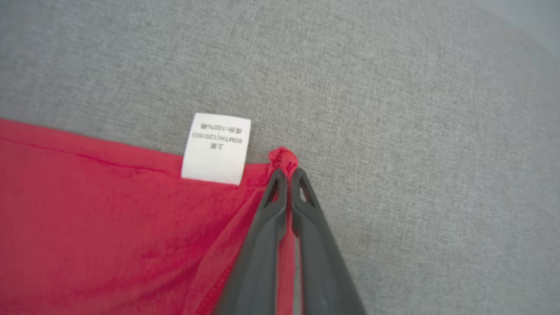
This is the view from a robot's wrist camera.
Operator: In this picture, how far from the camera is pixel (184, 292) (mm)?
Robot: 92 mm
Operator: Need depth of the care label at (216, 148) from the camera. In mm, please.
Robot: 99 mm
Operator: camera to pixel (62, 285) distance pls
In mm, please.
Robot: 83 mm
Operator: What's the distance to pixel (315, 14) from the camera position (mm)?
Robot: 131 mm
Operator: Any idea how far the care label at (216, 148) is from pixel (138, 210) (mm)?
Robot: 42 mm
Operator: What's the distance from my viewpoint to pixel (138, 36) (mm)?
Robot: 106 mm
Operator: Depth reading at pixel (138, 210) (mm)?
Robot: 92 mm
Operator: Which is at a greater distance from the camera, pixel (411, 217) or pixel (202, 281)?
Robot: pixel (411, 217)
